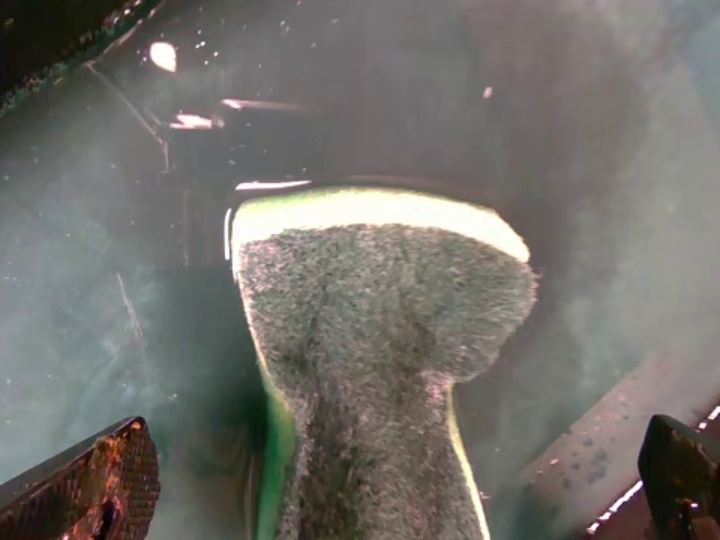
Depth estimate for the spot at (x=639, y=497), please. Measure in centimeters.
The camera is 13.7 cm from the spot at (x=639, y=497).

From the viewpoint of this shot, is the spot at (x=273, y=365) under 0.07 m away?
No

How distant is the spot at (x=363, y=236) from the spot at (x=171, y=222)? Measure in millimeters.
38 mm

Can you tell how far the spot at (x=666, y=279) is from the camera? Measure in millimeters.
The spot at (x=666, y=279) sits about 127 mm away.

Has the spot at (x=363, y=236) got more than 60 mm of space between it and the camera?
Yes

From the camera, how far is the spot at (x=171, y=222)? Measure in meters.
It's 0.099 m away.

